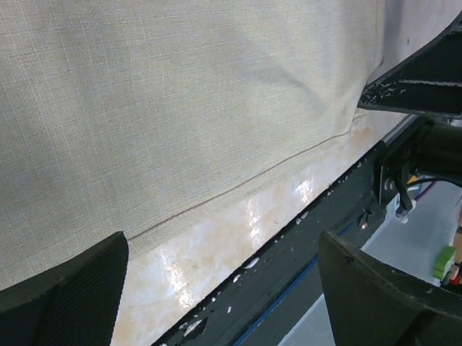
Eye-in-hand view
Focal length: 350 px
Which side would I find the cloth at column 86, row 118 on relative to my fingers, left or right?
Left

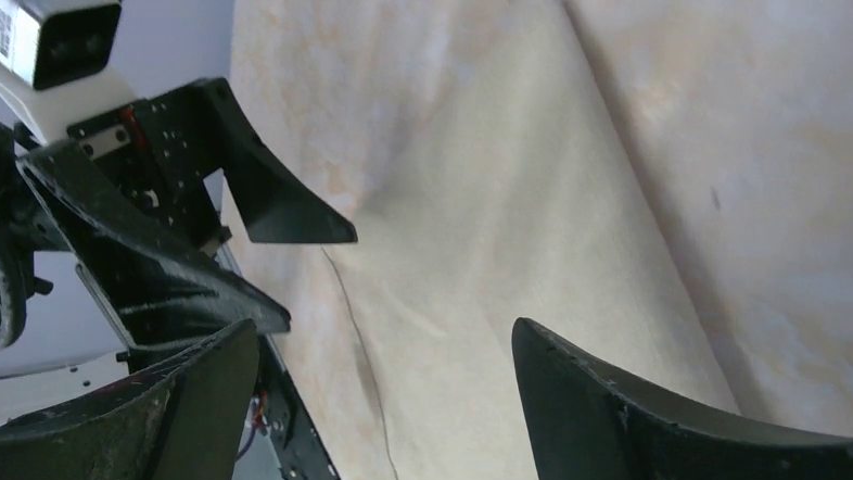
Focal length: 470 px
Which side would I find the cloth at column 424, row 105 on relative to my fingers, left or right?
Right

